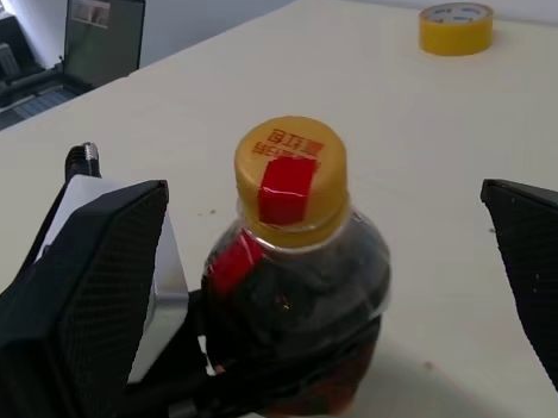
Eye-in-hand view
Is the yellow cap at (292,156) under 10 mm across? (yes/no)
no
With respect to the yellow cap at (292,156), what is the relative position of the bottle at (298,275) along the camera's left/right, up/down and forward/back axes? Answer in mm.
right by 2, then down by 34, then forward by 21
